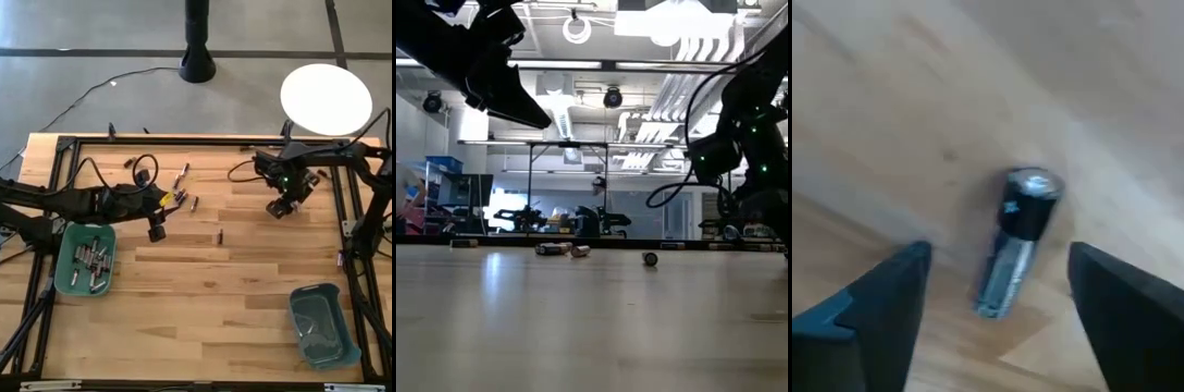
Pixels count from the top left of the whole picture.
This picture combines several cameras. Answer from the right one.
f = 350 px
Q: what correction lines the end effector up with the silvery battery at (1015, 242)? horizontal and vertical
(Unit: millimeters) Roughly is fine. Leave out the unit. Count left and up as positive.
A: [-2, +11]
